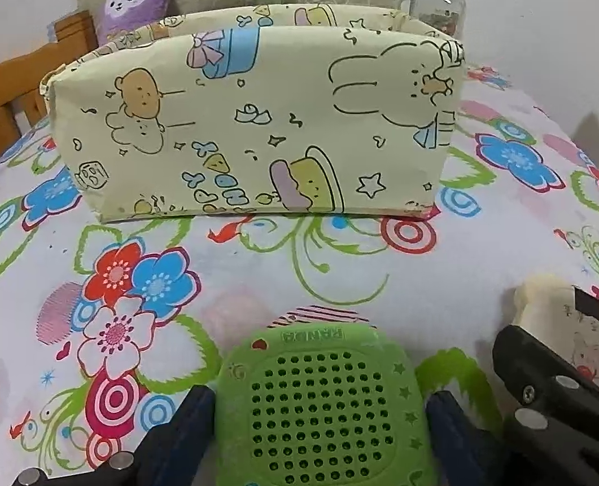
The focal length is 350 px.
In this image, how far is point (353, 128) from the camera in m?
0.14

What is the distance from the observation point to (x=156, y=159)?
15.5 centimetres

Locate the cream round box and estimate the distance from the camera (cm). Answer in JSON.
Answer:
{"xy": [578, 336], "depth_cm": 10.2}

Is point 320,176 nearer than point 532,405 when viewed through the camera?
No

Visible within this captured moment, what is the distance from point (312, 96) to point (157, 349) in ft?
0.40

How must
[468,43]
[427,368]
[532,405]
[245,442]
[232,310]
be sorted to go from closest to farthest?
[532,405] → [245,442] → [427,368] → [232,310] → [468,43]

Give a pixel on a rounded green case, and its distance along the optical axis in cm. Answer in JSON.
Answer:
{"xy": [322, 449], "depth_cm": 9.3}

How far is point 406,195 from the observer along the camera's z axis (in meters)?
0.16

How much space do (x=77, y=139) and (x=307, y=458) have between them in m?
0.17

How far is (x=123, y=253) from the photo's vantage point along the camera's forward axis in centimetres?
17.2

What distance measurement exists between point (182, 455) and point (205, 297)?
0.263ft

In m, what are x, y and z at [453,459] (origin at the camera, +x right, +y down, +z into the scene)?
(0.041, 0.057, 0.073)

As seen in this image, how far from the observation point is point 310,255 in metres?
0.16

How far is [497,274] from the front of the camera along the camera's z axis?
15.3cm

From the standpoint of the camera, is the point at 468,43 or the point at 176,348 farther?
the point at 468,43

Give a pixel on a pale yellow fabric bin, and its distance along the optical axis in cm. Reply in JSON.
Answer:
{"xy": [253, 116], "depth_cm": 13.9}

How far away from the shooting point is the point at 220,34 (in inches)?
4.51

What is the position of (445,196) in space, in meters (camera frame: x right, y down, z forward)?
(0.087, -0.031, 0.197)

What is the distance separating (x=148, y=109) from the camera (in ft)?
0.44

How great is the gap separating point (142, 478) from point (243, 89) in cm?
13.5

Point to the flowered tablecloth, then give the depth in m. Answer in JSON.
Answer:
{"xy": [259, 269], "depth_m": 0.160}
